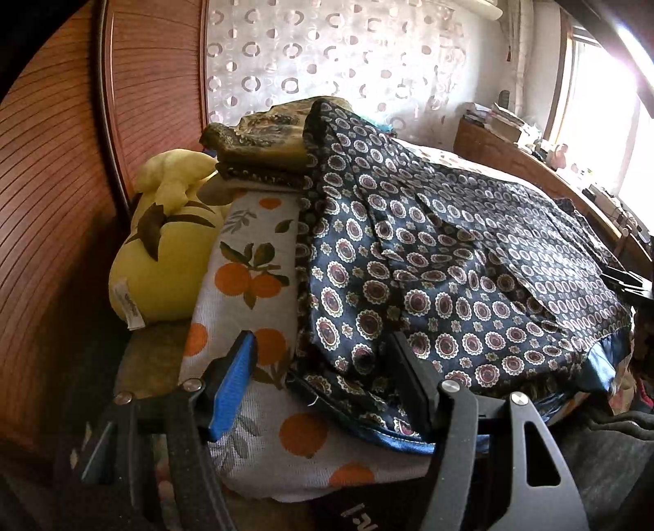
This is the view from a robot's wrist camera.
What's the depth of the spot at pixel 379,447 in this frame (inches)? Somewhere near 3.4 inches.
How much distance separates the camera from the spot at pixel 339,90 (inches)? About 62.4 inches.
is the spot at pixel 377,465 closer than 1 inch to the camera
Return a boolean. False
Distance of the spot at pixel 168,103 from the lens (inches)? Close to 23.4 inches.
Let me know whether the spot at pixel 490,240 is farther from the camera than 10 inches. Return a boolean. False
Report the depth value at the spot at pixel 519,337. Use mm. 119 millimetres.
